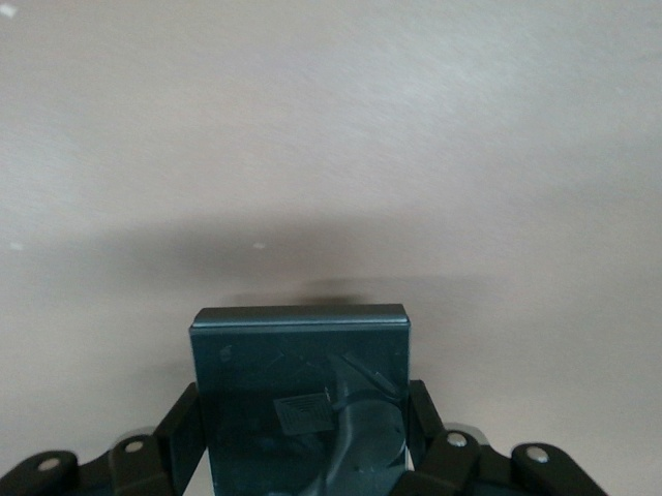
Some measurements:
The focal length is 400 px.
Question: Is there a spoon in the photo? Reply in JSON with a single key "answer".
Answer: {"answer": "no"}

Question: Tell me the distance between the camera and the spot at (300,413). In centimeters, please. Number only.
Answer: 13.5

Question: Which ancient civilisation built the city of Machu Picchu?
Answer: The Inca built Machu Picchu in the 15th century.

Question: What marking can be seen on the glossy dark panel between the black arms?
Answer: a small patch of fine lines

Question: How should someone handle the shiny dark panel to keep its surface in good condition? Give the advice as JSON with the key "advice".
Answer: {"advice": "Hold it by its edges and avoid rubbing it against rough things, as the glossy face could get scratched or smudged."}

